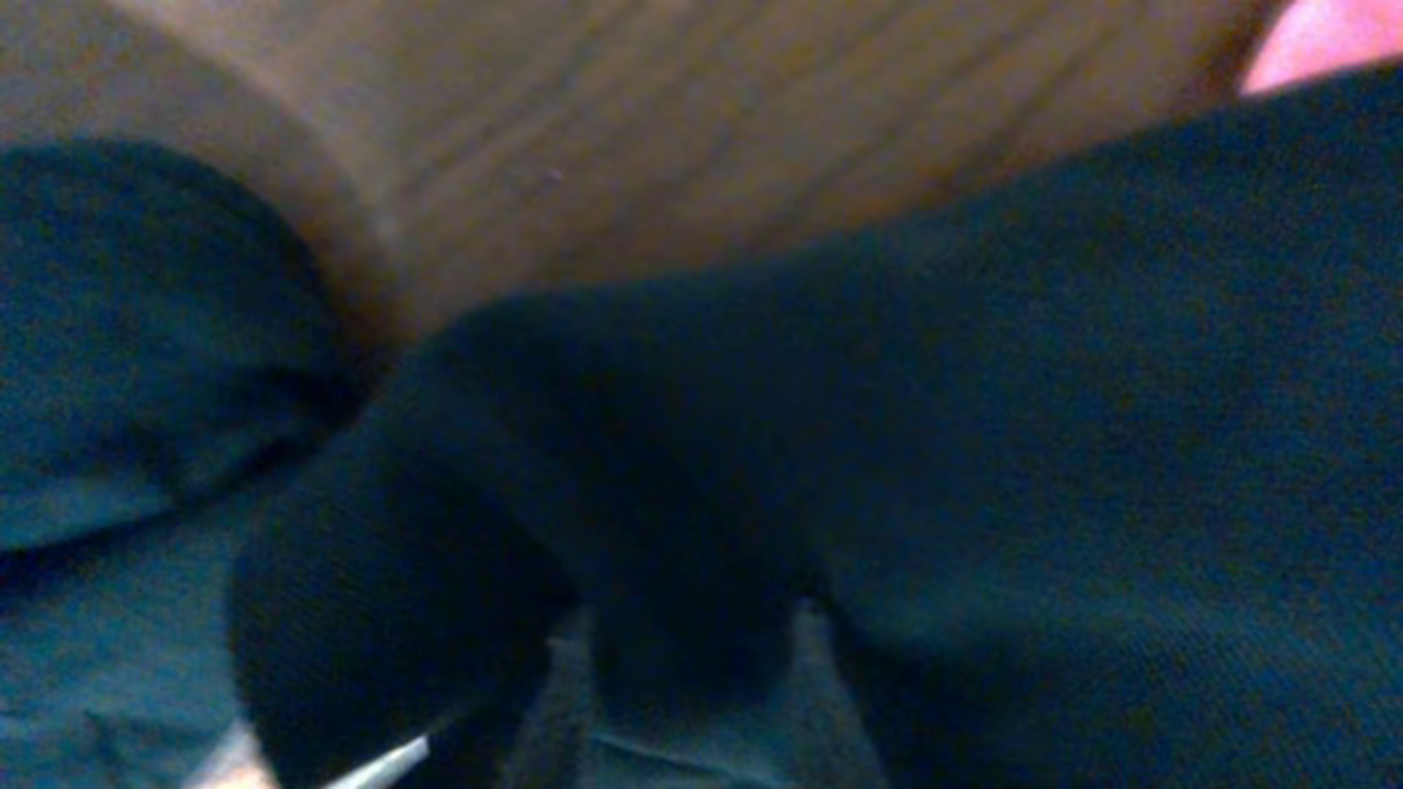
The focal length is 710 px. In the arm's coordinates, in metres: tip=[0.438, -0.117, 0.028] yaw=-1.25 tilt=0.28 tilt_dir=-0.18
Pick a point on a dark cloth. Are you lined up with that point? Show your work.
Dark cloth: at (1011, 426)
Where the gripper would land: (679, 594)
Error right in the picture ≈ 0.055 m
Error up in the picture ≈ 0.025 m
Picture right, in the arm's axes = (cos(yaw), sin(yaw)) = (cos(-1.25), sin(-1.25)) = (0.315, -0.949)
Picture up, in the arm's axes = (-sin(yaw), cos(yaw)) = (0.949, 0.315)
Move = error right × picture right + error up × picture up = 0.055 × (0.315, -0.949) + 0.025 × (0.949, 0.315) = (0.041, -0.044) m
Goal = tip + move = (0.438, -0.117) + (0.041, -0.044) = (0.479, -0.161) m
Distance to move = √(0.041² + (-0.044)²) = 0.060 m
Lined up (within 0.02 m)? 0.060 ≥ 0.02, so no
